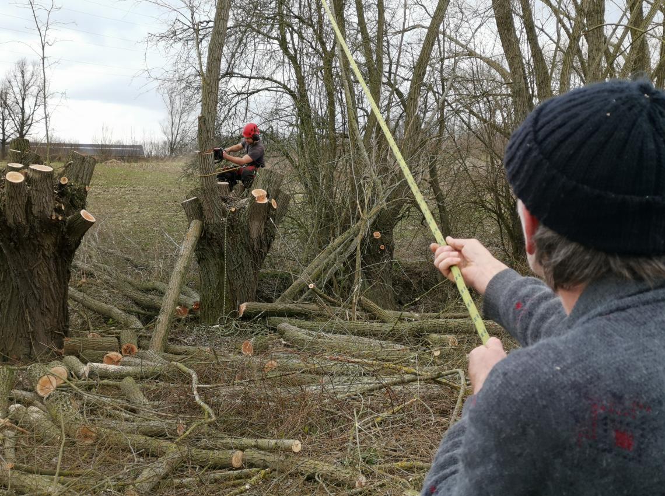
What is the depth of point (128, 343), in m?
5.588
